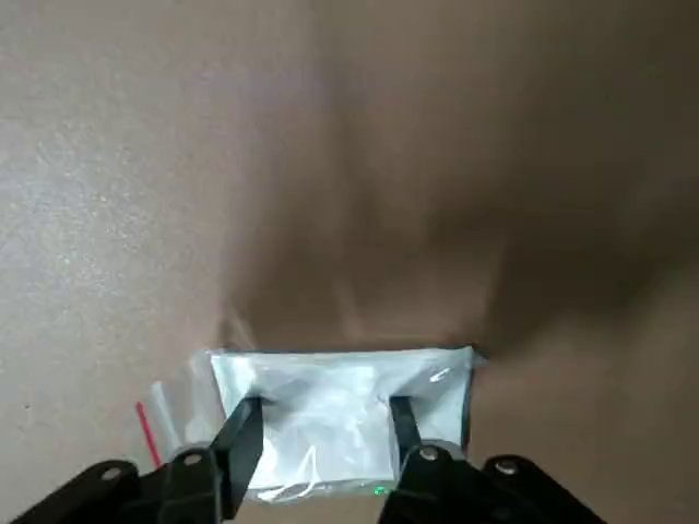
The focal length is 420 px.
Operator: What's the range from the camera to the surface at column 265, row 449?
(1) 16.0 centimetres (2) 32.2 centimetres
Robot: (1) 16.0 centimetres
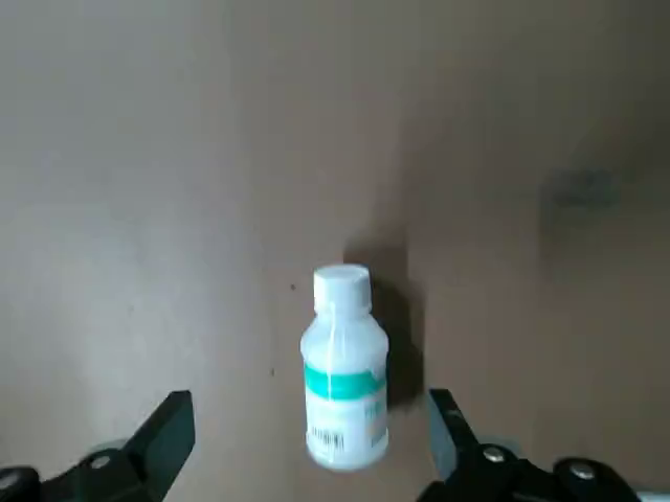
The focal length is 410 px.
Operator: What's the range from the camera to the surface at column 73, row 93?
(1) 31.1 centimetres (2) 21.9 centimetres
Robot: (2) 21.9 centimetres
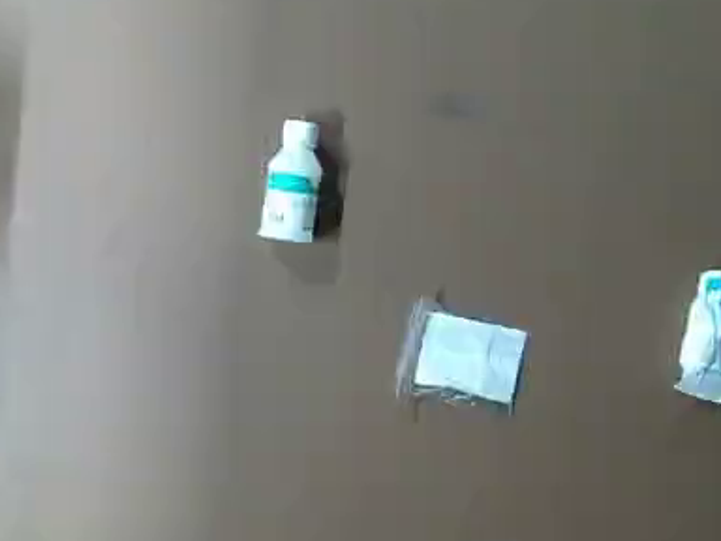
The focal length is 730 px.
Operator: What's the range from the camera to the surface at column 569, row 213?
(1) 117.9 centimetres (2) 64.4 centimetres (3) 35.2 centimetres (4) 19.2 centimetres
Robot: (2) 64.4 centimetres
